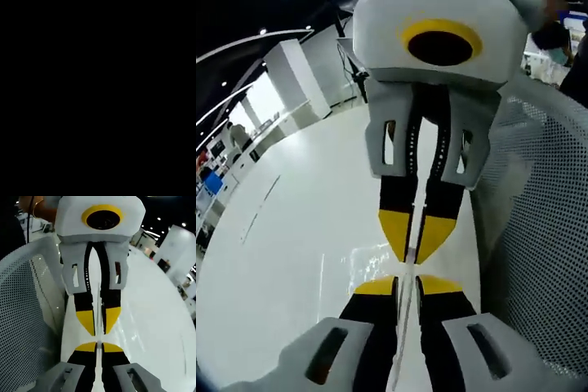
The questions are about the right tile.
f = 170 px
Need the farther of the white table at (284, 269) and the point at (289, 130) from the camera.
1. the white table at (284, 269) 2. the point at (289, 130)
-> 2.
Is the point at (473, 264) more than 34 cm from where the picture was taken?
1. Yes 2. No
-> 2.
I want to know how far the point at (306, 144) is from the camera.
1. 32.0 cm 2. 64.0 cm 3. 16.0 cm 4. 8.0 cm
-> 2.
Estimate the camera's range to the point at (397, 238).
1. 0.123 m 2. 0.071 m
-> 1.
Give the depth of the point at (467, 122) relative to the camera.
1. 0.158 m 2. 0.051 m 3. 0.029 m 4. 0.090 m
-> 4.
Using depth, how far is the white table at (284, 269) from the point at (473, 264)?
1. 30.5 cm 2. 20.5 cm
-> 1.
